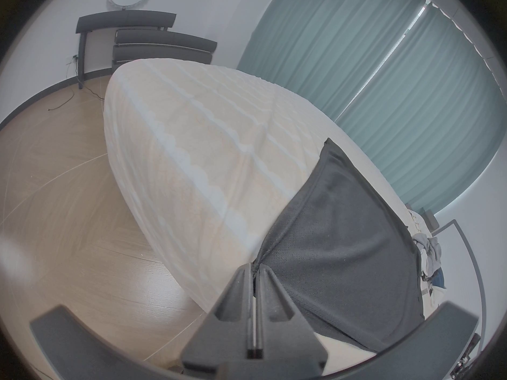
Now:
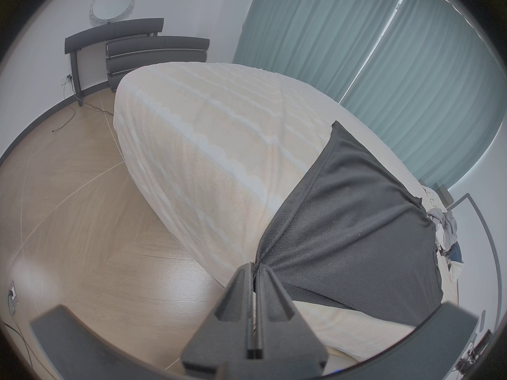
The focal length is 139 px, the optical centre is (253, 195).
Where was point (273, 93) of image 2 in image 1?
[264, 102]
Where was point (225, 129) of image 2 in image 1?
[197, 132]
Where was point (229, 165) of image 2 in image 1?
[191, 171]
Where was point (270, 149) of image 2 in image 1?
[243, 158]
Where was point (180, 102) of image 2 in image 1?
[161, 99]
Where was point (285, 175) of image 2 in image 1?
[253, 189]
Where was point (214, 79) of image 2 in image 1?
[206, 80]
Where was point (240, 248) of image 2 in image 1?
[195, 263]
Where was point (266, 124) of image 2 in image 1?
[246, 131]
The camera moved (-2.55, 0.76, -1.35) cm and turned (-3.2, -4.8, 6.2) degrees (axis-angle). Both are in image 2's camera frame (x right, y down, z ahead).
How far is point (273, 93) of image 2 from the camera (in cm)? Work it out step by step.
Match in image 1: (264, 102)
Lens distortion: too large to triangulate
Estimated depth ≈ 32.7 cm
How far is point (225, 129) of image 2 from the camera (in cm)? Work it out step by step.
Match in image 1: (197, 132)
Lens distortion: too large to triangulate
Estimated depth ≈ 16.3 cm
